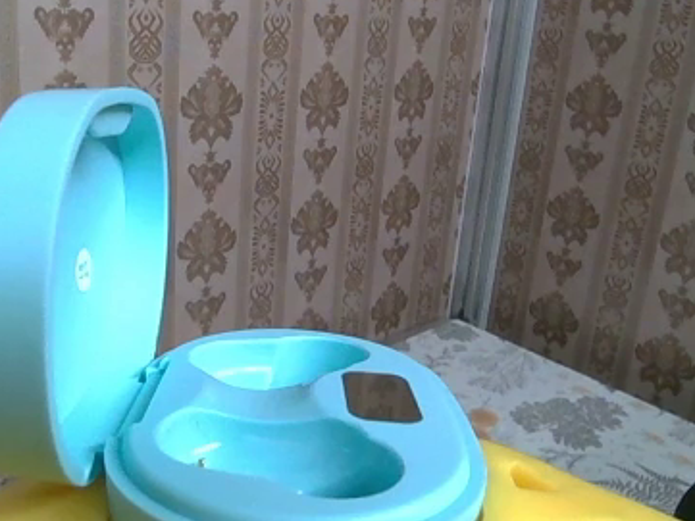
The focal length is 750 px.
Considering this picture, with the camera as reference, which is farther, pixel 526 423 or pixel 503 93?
pixel 503 93

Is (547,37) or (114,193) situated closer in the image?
(114,193)

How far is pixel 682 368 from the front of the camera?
0.878 m

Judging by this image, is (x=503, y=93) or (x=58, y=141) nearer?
(x=58, y=141)

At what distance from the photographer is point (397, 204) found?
35.59 inches

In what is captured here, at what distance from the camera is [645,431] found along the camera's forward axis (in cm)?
78.9

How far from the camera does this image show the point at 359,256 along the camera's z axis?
0.880 meters

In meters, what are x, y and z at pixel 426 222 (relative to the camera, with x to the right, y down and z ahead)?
(0.097, -0.049, 0.954)

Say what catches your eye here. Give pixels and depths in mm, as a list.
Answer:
- charging case (291, 512): 63 mm

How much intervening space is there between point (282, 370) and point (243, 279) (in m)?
0.659

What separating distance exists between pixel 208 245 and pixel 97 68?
20.7 centimetres

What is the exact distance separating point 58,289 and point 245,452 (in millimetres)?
28

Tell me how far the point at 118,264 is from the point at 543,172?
89.8cm

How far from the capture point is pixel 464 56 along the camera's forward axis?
2.980 ft

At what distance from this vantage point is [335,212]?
829 mm

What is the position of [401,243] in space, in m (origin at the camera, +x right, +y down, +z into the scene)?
(0.064, -0.022, 0.931)

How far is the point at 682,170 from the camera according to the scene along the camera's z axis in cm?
83.2

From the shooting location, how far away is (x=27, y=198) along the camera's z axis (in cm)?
5.8
